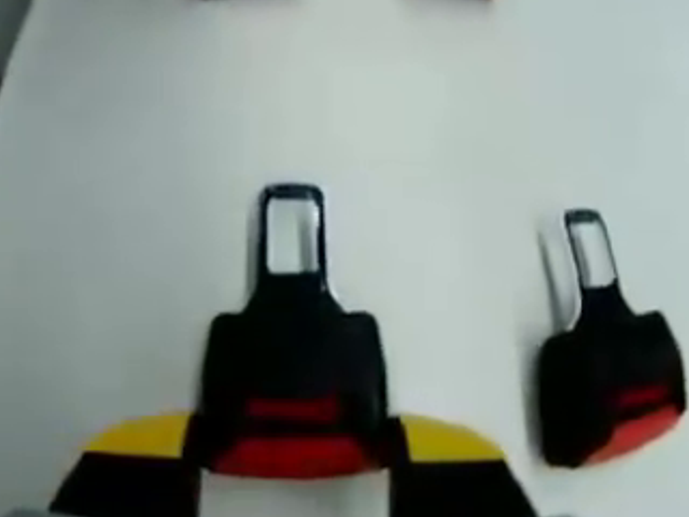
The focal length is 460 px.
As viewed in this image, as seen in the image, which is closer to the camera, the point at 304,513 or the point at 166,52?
the point at 304,513

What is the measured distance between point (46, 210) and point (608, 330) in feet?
0.65

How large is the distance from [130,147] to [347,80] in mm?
89

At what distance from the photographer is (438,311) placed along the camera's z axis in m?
0.15

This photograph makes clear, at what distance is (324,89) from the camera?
169 mm

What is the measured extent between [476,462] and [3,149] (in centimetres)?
20.0

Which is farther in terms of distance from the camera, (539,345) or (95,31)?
(95,31)

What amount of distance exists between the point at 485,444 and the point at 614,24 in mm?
249

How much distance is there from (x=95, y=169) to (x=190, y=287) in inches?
2.40

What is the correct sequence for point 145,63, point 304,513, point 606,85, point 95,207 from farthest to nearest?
point 606,85, point 145,63, point 95,207, point 304,513

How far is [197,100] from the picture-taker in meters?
0.16

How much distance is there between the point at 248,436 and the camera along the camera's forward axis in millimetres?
108

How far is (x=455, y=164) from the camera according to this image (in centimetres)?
16.4

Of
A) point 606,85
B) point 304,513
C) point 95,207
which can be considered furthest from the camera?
point 606,85

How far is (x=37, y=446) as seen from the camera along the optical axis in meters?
0.12

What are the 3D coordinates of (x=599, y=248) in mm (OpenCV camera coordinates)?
(102, -2, 160)

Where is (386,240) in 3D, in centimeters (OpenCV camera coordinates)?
(1.4, -0.6, 15.2)

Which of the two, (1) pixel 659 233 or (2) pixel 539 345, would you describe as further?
(1) pixel 659 233

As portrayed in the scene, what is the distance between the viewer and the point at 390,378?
138 millimetres

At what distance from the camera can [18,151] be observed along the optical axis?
14.7 cm

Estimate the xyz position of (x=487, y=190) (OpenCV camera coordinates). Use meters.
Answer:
(0.054, -0.024, 0.162)

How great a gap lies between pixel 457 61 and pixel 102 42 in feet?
0.53

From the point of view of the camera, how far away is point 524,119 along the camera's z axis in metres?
0.18
